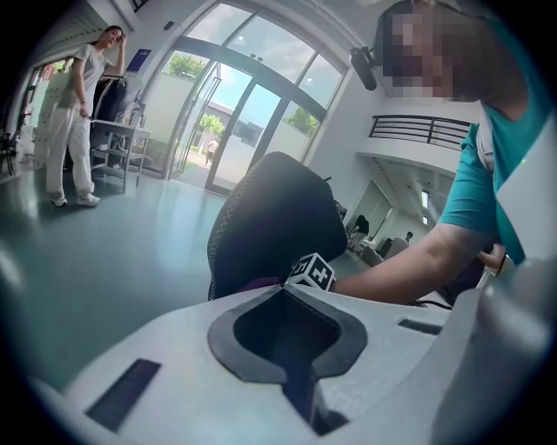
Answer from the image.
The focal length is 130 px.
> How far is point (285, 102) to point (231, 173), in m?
around 1.840 m
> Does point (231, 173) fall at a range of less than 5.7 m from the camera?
yes
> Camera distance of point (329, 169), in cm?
around 292.6 cm
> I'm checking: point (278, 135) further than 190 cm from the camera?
yes
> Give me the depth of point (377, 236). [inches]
around 220.3 in
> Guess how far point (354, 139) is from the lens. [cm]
around 275.3 cm
